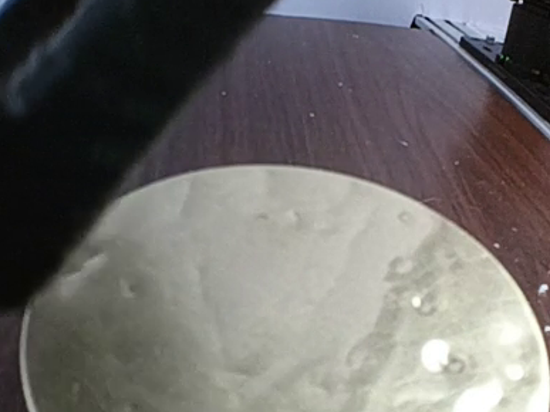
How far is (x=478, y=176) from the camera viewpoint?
0.243m

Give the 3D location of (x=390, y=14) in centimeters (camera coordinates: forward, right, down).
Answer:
(56.3, 14.6, -24.2)

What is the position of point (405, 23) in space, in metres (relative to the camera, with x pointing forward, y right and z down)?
(0.575, 0.170, -0.237)

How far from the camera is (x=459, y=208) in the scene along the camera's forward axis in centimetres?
21.6

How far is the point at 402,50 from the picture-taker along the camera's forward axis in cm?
43.2

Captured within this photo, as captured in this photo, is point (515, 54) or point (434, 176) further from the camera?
point (515, 54)

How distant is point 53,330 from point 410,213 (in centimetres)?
6.4

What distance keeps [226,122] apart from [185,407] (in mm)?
229

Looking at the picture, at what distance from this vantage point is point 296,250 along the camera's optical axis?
78 millimetres

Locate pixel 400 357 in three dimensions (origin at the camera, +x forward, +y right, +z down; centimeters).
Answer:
(6.2, 1.7, 2.1)

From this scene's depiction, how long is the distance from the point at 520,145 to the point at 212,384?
290mm

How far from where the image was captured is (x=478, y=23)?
1.907 feet

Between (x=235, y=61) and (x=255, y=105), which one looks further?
(x=235, y=61)

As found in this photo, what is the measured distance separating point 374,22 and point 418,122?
0.330 metres

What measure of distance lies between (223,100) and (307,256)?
9.23 inches

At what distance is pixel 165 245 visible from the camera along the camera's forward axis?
0.076 metres

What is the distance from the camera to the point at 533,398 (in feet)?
0.183

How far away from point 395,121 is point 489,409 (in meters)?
0.253

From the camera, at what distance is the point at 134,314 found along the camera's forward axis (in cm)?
6.4

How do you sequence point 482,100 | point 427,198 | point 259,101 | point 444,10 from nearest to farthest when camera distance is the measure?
1. point 427,198
2. point 259,101
3. point 482,100
4. point 444,10

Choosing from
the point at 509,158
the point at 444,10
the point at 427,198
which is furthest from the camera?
the point at 444,10

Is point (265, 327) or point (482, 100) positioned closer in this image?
point (265, 327)

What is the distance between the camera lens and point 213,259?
0.075 meters
